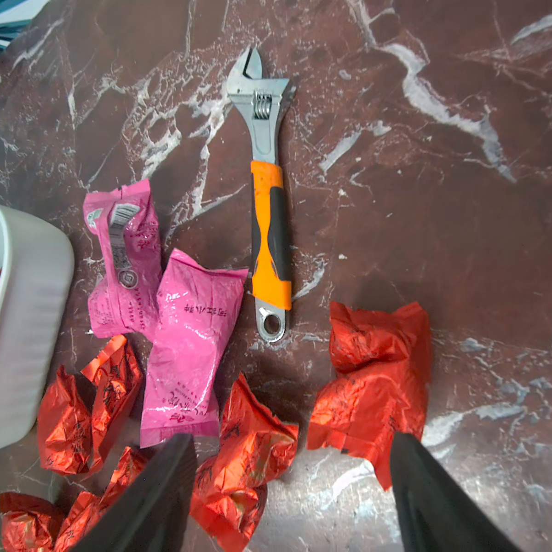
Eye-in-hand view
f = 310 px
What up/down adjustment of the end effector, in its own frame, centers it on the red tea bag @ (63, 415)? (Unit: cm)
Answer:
14.0 centimeters down
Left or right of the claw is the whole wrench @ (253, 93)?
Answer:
left
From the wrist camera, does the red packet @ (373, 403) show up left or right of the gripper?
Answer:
right
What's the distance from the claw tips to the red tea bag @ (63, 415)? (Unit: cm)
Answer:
27.7 centimeters
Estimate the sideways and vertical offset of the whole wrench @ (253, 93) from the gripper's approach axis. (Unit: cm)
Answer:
2.9 centimeters left, then 9.6 centimeters up
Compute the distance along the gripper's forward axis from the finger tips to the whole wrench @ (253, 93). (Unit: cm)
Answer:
19.5 centimeters
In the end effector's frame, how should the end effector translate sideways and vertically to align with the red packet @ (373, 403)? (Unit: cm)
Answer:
4.1 centimeters right, then 3.8 centimeters down
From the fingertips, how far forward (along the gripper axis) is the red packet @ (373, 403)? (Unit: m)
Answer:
0.050 meters
